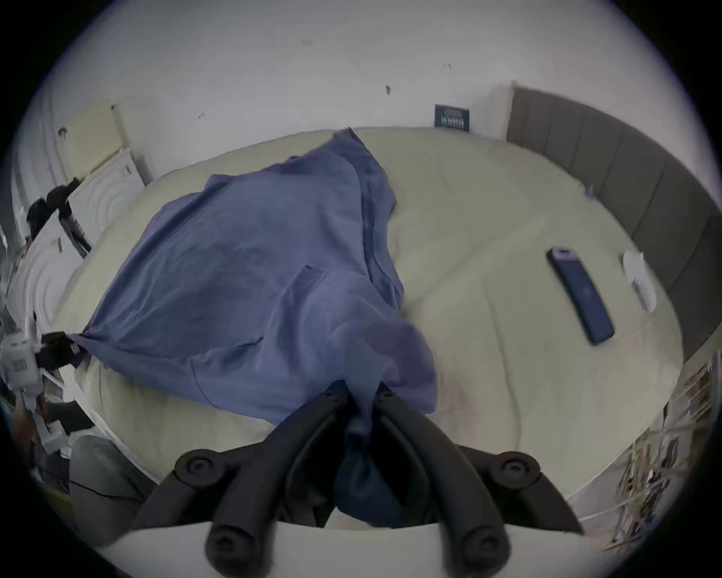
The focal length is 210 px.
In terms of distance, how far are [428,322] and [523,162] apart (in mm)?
656

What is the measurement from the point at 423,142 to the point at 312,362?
69.4 cm

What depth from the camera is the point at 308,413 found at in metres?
0.076

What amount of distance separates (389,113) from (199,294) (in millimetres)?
1063

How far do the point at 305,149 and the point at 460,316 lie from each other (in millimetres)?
649

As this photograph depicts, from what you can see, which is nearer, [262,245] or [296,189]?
[262,245]

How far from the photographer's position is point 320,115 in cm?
78.6

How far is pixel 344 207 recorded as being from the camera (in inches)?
11.35

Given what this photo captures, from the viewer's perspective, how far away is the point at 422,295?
21.0cm

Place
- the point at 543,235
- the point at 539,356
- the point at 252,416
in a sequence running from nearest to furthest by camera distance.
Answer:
the point at 252,416
the point at 539,356
the point at 543,235

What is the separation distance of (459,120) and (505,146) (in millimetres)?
343

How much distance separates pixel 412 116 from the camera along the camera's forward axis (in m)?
0.783

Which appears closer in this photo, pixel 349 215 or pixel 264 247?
pixel 264 247

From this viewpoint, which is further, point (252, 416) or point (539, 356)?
point (539, 356)

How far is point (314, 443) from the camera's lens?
0.061m

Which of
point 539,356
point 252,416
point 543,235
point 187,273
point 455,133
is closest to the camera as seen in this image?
point 252,416

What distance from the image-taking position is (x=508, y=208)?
0.299 meters

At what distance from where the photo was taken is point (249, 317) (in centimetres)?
18.6

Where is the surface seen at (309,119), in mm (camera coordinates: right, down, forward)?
(-251, -817, 801)

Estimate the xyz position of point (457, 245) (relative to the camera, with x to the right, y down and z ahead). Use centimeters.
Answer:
(12.2, -5.6, 25.0)

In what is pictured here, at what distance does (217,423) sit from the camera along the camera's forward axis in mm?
138

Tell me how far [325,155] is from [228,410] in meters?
0.422

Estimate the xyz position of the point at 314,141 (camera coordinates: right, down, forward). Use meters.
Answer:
(-0.165, -0.527, 0.633)
